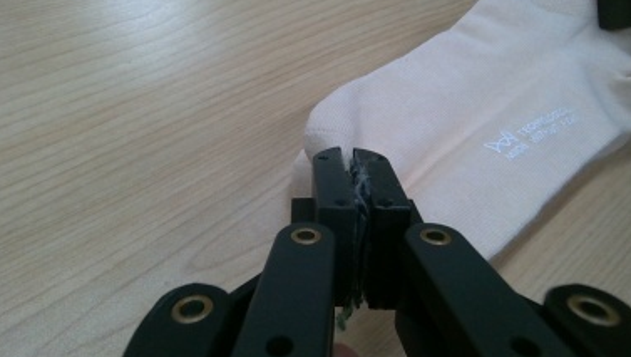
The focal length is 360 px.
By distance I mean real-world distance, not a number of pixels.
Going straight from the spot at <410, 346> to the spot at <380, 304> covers 11 mm.
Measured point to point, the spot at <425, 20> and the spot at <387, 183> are 160 mm apart.
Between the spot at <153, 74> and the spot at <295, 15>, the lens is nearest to the spot at <153, 74>.
